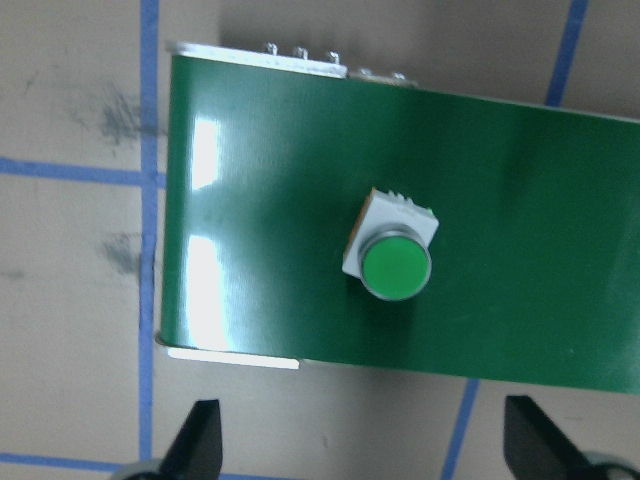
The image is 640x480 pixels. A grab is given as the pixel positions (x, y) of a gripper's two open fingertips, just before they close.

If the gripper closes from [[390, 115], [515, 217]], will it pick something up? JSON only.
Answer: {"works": false, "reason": "misses"}

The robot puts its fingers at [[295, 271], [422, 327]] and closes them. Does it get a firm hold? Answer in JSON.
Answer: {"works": false, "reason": "slips"}

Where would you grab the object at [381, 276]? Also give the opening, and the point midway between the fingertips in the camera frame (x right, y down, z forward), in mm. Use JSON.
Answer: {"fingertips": [[333, 221], [443, 262]], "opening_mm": 59, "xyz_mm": [31, 3, 227]}

